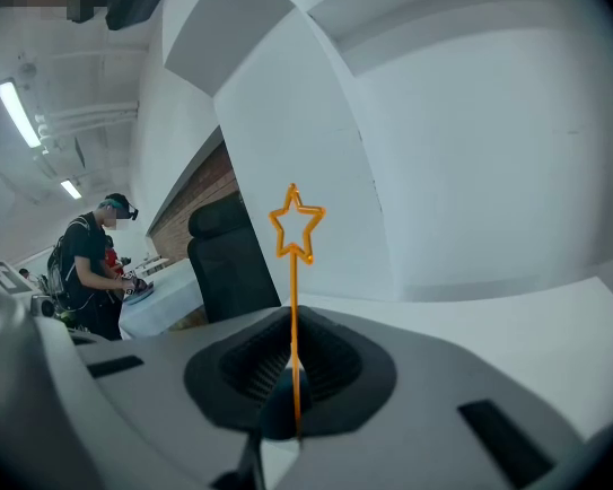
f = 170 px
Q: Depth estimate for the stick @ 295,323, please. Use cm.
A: It's roughly 10.5 centimeters from the lens.
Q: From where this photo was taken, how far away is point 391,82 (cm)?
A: Roughly 30.3 centimeters.
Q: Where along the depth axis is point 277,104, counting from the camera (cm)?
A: 31.5 centimeters.
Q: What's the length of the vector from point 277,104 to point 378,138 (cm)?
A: approx 28.0 centimeters
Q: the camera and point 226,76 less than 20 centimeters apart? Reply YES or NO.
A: NO
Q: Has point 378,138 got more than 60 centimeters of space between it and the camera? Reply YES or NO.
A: NO
